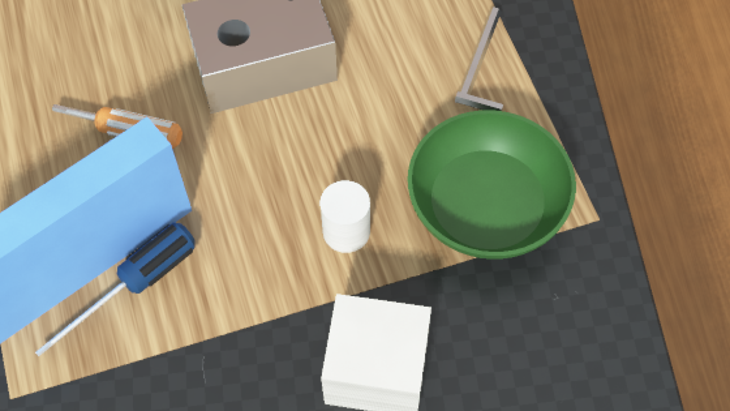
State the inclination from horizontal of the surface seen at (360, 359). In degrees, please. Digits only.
0
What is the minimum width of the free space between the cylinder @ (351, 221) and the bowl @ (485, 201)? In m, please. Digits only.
0.024
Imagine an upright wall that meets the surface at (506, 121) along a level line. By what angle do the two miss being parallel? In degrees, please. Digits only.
19
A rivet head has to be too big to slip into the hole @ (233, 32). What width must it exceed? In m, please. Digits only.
0.021
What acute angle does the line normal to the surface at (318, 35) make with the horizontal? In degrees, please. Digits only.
90
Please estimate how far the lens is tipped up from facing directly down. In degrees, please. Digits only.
28
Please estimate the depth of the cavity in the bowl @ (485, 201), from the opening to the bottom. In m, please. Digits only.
0.022
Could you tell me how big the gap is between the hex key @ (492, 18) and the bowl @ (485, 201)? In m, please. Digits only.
0.023
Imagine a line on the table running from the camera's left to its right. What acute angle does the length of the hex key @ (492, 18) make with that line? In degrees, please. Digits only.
70
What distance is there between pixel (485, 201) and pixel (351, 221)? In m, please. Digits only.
0.090
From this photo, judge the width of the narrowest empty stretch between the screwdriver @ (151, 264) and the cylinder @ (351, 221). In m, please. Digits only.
0.076
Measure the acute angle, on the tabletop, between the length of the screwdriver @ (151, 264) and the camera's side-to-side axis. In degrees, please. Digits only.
44
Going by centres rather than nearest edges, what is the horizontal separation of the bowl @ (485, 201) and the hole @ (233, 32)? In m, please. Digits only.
0.185
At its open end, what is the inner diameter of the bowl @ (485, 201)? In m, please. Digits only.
0.092
